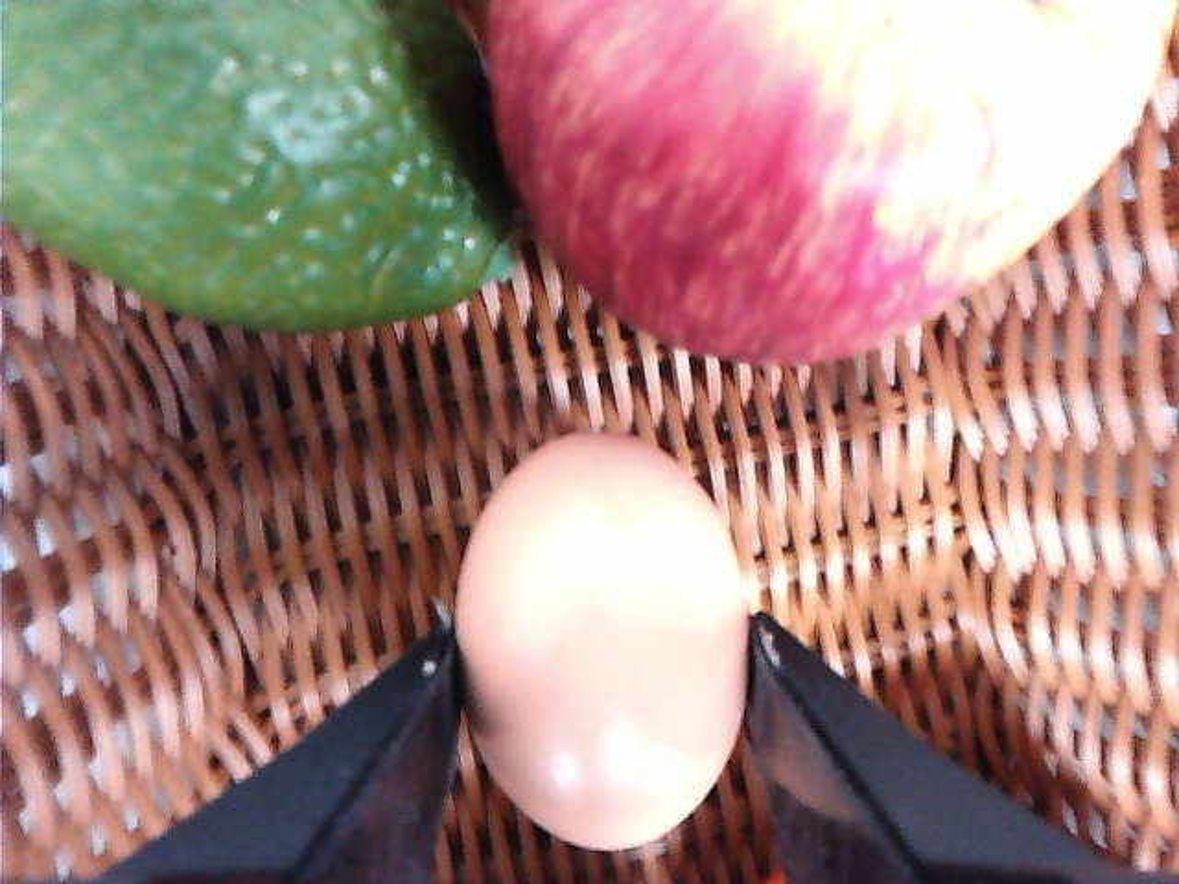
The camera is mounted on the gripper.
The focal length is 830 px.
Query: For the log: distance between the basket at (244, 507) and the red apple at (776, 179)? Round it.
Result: 11 centimeters
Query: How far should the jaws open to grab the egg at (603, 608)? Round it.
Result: 4 centimeters
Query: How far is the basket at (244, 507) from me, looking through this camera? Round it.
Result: 14 centimeters
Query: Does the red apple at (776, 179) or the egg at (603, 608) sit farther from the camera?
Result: the egg
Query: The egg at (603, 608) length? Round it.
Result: 6 centimeters
